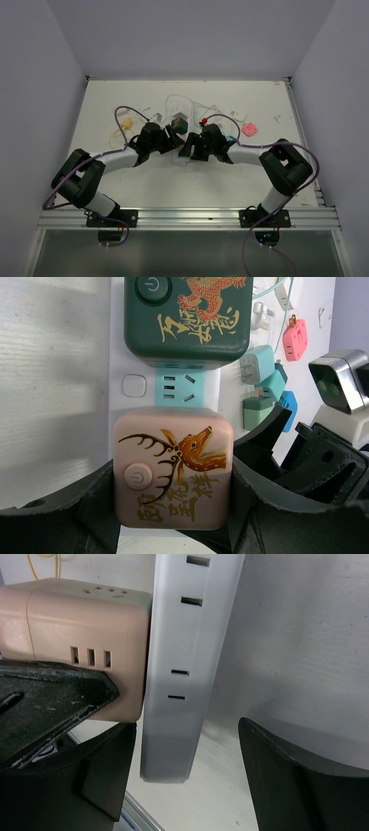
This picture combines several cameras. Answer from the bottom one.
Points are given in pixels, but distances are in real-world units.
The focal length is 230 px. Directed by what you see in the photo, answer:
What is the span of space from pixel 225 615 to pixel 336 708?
0.080m

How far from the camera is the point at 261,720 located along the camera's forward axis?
0.150 meters

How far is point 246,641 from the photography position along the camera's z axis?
0.460 feet

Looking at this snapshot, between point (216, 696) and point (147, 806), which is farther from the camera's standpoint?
point (147, 806)

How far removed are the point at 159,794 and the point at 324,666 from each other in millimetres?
236

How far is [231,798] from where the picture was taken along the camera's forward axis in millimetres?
192

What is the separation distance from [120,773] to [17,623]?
0.081 metres

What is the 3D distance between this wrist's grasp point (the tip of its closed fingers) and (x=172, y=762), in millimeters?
37

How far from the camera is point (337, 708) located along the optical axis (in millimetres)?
117

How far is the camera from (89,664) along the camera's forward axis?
93 mm

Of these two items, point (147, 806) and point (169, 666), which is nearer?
point (169, 666)

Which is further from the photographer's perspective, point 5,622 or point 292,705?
point 292,705

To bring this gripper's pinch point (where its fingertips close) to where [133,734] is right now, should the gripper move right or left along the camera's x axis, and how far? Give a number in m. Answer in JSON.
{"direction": "left", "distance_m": 0.034}

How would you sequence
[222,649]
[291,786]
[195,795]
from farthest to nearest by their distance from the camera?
[195,795], [222,649], [291,786]

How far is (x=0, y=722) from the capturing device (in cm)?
8.9

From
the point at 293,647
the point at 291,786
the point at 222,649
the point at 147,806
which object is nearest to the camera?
the point at 291,786

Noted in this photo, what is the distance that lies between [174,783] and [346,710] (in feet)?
0.323

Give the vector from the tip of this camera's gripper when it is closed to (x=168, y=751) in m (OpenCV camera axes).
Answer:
(-0.009, 0.010, -0.036)

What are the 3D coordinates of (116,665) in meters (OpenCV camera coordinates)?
(-0.030, -0.013, 0.092)

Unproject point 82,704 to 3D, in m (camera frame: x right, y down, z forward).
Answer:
(-0.044, 0.004, 0.093)

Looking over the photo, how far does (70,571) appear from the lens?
10.24 inches

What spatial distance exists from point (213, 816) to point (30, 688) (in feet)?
0.636

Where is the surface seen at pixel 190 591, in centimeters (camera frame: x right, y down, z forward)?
(0.0, -3.7, 7.9)

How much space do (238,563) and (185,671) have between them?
4.3cm

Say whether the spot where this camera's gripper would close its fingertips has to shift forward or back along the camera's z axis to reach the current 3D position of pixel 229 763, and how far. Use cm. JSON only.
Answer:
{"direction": "forward", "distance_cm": 3.2}

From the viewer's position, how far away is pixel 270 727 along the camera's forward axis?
147 millimetres

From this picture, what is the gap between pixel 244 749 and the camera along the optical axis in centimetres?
13.9
